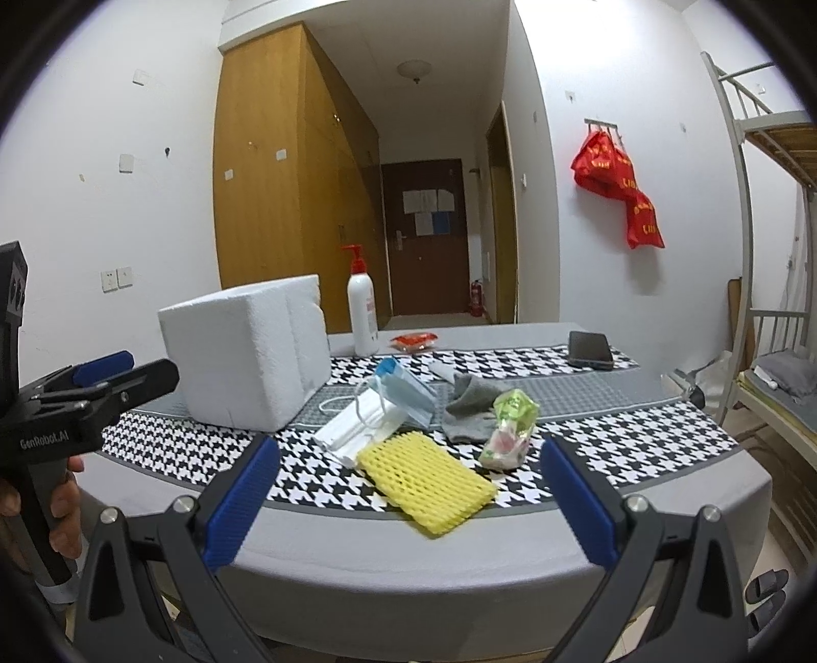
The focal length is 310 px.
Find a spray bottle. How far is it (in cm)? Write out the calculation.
Location: (361, 288)
Endpoints: (354, 244), (368, 355)
Size in the image = √((368 − 354)² + (355 − 244)²) = 112 px
Physical size ≈ 20.2 cm
Depth = focal length × physical size / size in the image = 310 × 20.2 / 112 = 55.9 cm
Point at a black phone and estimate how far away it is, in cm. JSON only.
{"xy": [588, 351], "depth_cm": 46.8}
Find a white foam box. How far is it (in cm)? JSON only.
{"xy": [248, 351], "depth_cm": 30.0}
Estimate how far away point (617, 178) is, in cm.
103.6
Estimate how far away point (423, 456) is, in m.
0.27
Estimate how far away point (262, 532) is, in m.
0.19
